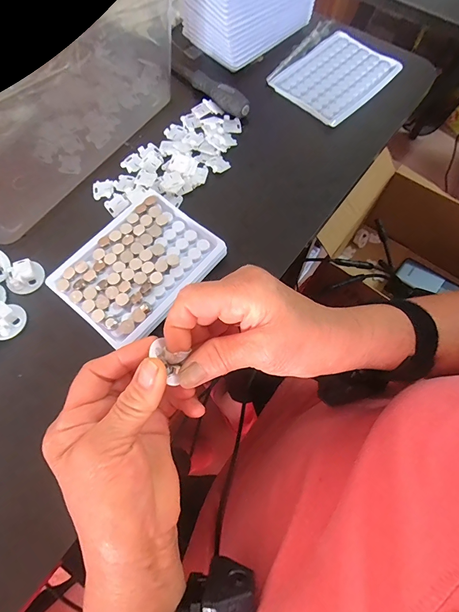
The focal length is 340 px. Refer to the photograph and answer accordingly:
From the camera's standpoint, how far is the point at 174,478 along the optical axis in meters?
0.228

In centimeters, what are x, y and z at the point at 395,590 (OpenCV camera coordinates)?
(7.9, 13.4, 16.0)

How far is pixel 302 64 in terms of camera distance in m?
0.403

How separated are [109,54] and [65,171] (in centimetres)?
15.5

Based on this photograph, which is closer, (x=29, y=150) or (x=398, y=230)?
(x=29, y=150)

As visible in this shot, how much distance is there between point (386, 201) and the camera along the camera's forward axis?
2.023 ft

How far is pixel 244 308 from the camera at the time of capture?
0.674 ft

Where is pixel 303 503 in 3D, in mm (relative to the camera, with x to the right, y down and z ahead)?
(53, 141, 243)

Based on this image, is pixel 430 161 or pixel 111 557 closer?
pixel 111 557

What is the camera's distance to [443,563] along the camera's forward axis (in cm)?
15.8

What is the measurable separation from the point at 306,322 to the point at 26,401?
9.13 inches

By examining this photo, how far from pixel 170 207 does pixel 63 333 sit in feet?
0.486

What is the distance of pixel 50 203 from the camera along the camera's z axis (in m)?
0.347

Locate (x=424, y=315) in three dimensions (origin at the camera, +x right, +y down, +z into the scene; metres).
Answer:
(0.152, 0.007, 0.265)

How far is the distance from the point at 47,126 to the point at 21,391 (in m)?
0.268

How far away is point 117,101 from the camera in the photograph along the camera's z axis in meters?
0.377

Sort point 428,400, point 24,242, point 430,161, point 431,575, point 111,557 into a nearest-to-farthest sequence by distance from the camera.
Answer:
point 431,575 → point 111,557 → point 428,400 → point 24,242 → point 430,161

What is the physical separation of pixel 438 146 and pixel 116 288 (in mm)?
1483

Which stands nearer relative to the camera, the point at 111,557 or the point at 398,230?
the point at 111,557

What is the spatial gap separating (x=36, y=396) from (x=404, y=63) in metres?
0.519

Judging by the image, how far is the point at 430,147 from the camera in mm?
1304

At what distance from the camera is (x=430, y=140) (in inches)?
50.81

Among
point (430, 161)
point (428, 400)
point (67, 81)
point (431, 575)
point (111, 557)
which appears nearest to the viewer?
point (431, 575)
